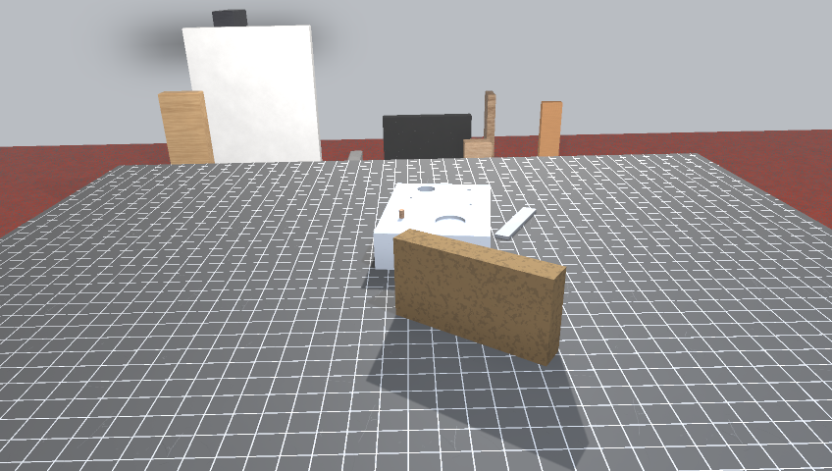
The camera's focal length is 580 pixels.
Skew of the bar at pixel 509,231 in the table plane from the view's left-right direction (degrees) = 61 deg
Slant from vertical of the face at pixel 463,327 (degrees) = 0 deg
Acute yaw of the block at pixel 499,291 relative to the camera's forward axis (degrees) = 55 deg
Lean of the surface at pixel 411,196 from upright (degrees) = 90 deg
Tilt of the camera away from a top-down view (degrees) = 67 deg
